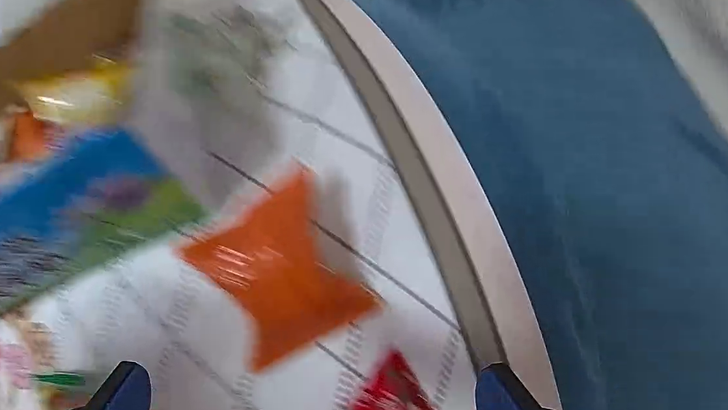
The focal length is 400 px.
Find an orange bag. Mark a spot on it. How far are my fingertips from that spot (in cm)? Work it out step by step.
Where the fingertips would meet: at (316, 362), depth ≈ 12.9 cm
Orange bag: at (262, 259), depth ≈ 20.9 cm
Ahead = object depth - fingertip depth = 20.9 - 12.9 = 8.0 cm
Right of the fingertips ≈ -2.8 cm
Down from the fingertips ≈ -3.2 cm
Total distance = sqrt(ahead^2 + right^2 + down^2) = sqrt(8.0^2 + (-2.8)^2 + (-3.2)^2) = 9.1 cm
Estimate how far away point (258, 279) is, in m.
0.215
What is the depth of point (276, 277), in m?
0.211
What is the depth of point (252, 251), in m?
0.212
